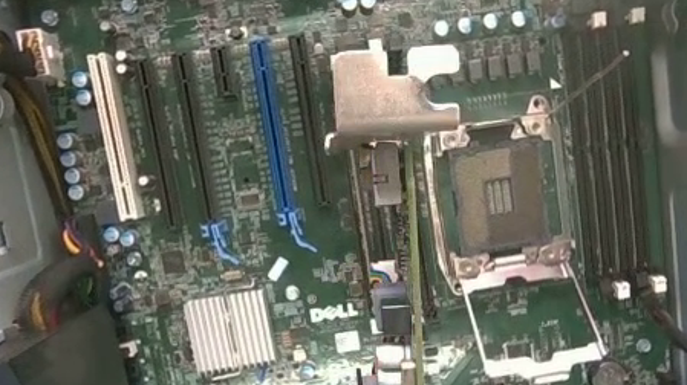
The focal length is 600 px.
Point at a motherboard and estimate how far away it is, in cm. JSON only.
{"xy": [240, 106], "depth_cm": 32.0}
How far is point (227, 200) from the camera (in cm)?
32.7
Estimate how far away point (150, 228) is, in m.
0.326
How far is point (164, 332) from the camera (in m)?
0.335
